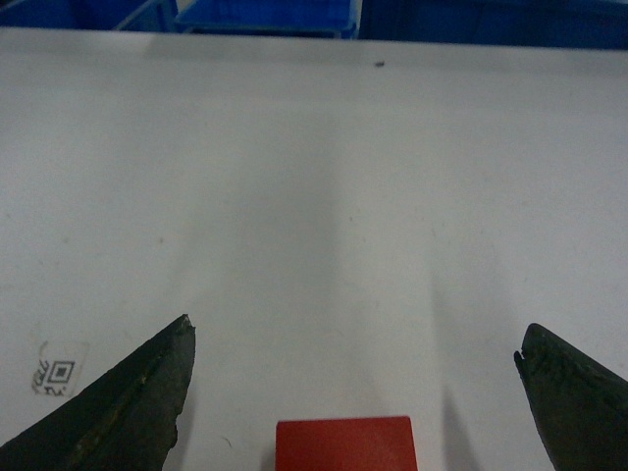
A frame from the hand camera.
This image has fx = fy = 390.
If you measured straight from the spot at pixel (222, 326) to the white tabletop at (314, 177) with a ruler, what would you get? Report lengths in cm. 8.7 centimeters
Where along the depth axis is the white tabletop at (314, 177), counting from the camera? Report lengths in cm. 19.9 centimeters
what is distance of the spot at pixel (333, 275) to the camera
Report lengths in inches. 6.5 inches
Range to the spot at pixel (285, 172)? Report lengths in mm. 201 millimeters
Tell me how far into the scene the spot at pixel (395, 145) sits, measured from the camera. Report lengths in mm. 212 millimeters
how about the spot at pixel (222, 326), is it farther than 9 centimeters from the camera yes
